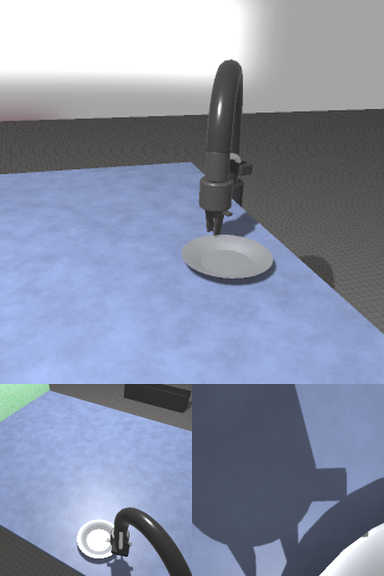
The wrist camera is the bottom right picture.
I'm wondering how far the point at (277, 574) is from the point at (320, 415). (Unit: m) -> Straight line: 0.091 m.
Estimate depth: the point at (240, 449). (Unit: m) -> Maybe 0.151 m.
Need depth of the point at (277, 574) from the camera. (Unit: m) -> I'd say 0.155 m.
How far does the camera sit from the point at (352, 464) in m? -> The depth is 0.157 m.
What's the depth of the point at (339, 419) in this frame in m? -> I'd estimate 0.155 m.
So is the point at (280, 440) further from the camera than 0.2 m, would you say? Answer yes or no. -> no
Give me the depth of the point at (256, 505). (Unit: m) -> I'd say 0.153 m.
